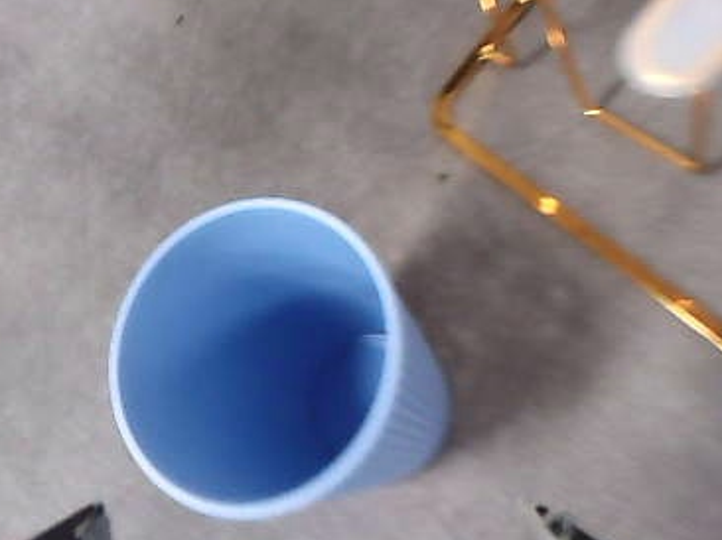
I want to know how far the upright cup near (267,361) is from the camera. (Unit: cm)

Roughly 29.7 cm.

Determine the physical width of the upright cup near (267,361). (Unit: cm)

It measures about 8.1 cm.

